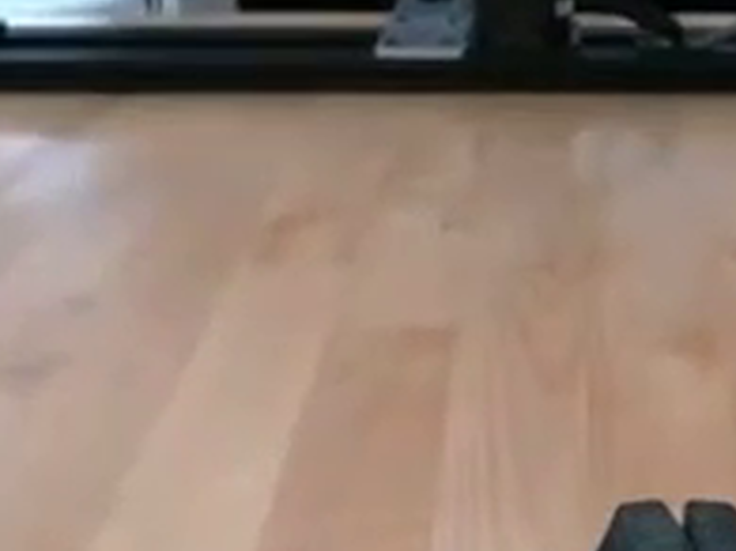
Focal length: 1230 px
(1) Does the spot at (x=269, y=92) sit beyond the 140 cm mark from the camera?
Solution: No.
